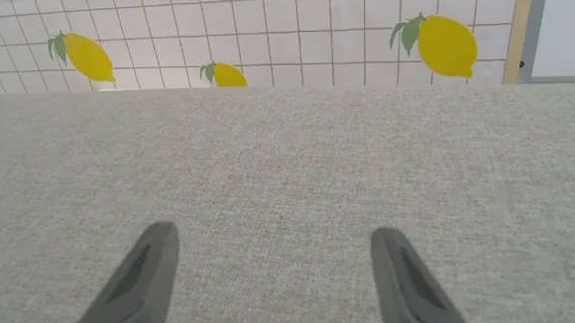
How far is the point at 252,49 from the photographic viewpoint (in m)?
0.737

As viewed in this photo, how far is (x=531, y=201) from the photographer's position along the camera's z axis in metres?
0.158

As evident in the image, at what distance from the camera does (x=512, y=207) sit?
156 millimetres

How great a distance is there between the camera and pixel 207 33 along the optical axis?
2.419 feet

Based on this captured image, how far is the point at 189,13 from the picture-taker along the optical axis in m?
0.728

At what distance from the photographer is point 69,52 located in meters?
0.805

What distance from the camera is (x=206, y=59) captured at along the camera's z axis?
0.762 meters

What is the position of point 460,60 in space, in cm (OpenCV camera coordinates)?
(23.1, -13.4, 68.1)

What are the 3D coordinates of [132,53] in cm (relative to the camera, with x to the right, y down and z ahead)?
(-25.1, -17.3, 78.3)

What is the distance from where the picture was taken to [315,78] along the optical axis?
0.740 meters

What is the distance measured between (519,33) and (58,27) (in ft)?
2.245

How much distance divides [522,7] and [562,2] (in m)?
0.202

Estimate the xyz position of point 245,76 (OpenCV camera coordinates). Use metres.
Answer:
(-0.066, -0.130, 0.763)

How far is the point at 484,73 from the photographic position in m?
0.683
